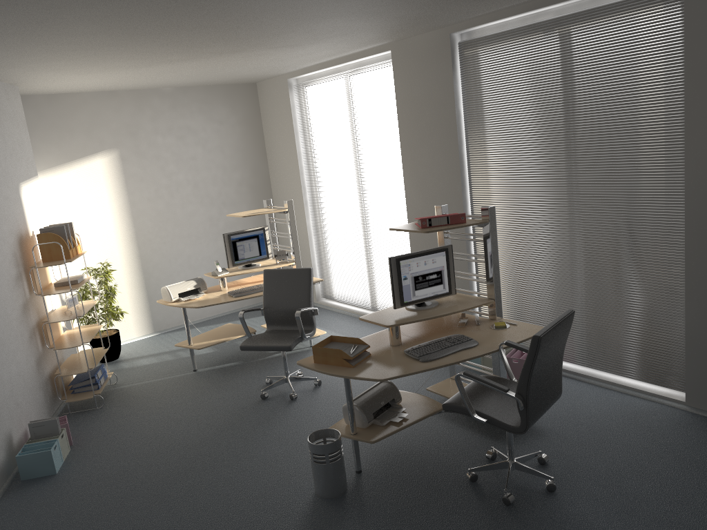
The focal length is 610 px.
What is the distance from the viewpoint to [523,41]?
4850mm

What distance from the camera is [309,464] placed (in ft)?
13.8

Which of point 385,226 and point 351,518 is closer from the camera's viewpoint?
point 351,518

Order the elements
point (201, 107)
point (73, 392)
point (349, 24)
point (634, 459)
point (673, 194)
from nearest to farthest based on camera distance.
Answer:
point (634, 459) < point (673, 194) < point (349, 24) < point (73, 392) < point (201, 107)

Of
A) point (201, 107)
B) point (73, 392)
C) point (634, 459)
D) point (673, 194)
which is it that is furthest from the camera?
point (201, 107)

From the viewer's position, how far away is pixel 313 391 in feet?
17.8

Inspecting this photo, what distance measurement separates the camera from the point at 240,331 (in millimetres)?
6474

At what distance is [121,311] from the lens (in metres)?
7.01

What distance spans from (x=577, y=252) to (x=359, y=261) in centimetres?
298

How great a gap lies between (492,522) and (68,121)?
612 cm

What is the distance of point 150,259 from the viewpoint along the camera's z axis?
300 inches

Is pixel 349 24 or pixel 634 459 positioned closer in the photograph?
pixel 634 459

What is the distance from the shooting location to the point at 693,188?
13.1 feet

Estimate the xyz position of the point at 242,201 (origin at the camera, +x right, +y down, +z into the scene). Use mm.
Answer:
(-1496, -862, 8267)

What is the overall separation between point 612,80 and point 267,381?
380 centimetres

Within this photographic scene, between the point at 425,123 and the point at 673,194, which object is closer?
the point at 673,194

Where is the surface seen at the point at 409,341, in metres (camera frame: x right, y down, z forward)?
(0.39, 0.53, 4.25)

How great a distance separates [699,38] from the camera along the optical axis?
3764mm

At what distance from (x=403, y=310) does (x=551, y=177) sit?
65.8 inches

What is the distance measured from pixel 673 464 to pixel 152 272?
603cm

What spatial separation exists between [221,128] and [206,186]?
794 millimetres

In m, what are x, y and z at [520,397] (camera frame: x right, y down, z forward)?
(0.90, 0.72, 3.29)

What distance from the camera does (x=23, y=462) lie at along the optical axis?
4.43 meters
